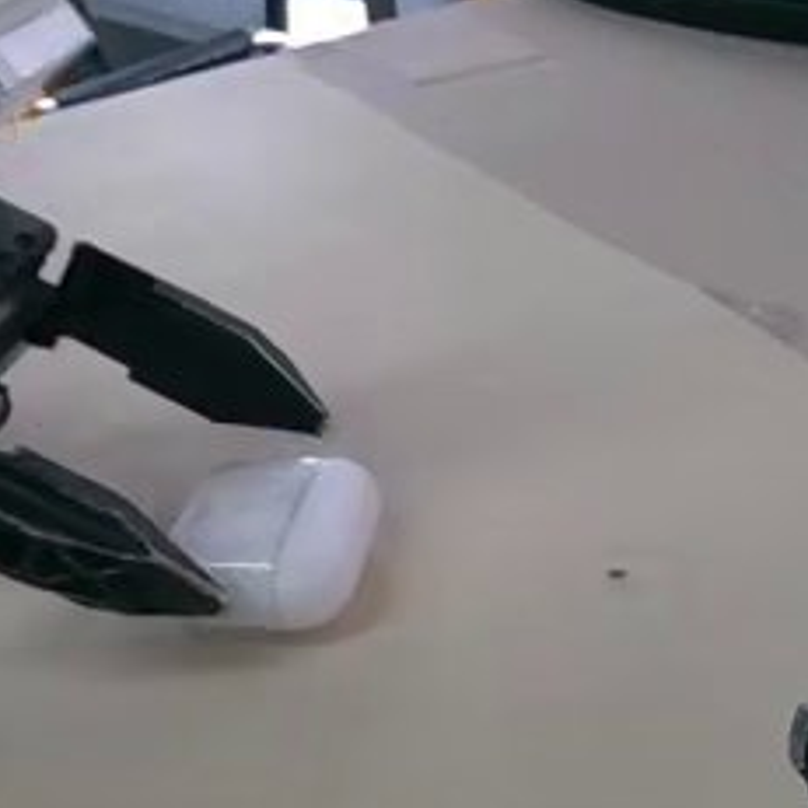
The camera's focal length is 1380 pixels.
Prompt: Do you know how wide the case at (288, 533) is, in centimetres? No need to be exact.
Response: ~4 centimetres

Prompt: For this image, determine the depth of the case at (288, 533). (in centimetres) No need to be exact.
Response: ~29 centimetres

